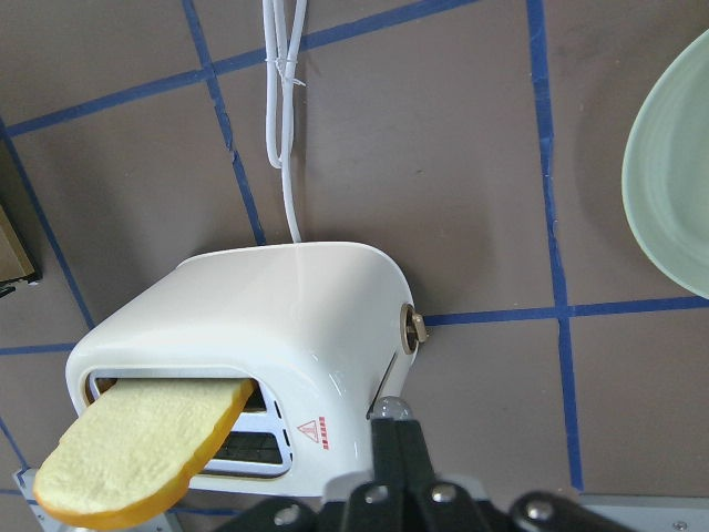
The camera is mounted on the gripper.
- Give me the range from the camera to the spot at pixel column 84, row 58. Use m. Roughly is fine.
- 0.43 meters.
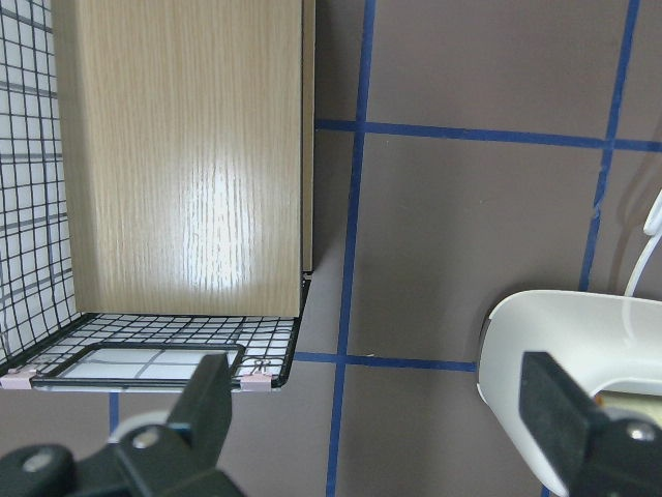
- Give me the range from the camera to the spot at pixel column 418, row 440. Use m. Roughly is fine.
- 0.51 meters.
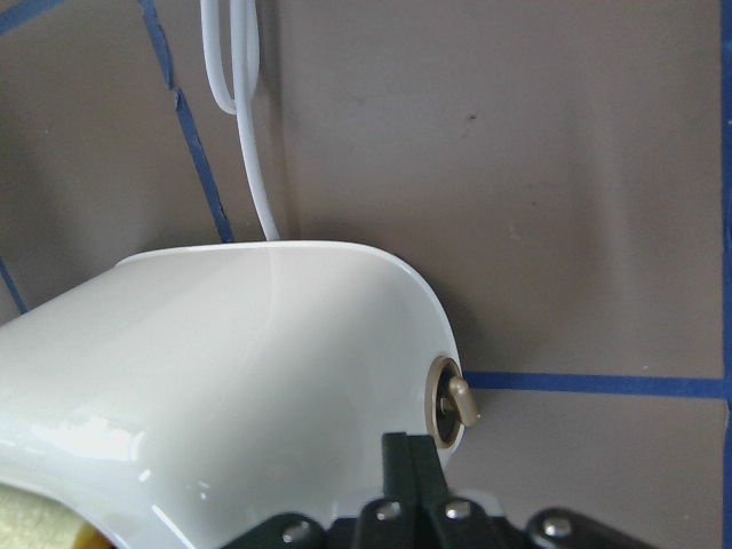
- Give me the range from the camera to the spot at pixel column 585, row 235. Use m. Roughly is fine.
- 0.22 meters.
